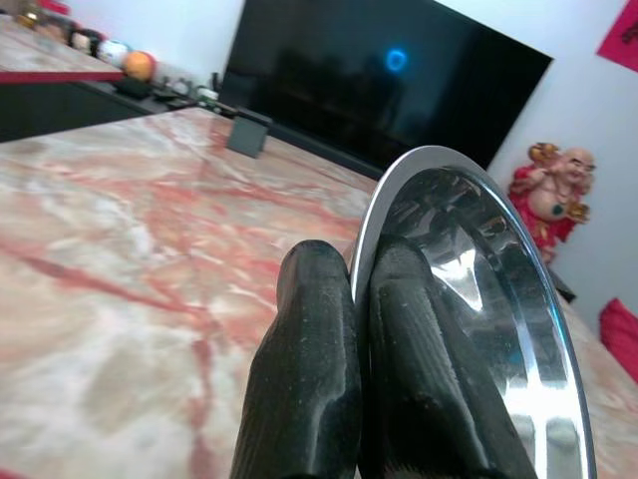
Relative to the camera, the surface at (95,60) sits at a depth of 100cm.
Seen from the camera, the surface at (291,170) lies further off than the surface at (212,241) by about 36cm.
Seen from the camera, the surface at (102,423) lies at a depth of 23cm.
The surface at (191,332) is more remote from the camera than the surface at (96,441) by 10cm.
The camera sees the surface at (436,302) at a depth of 7cm.
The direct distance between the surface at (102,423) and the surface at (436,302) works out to 23cm.
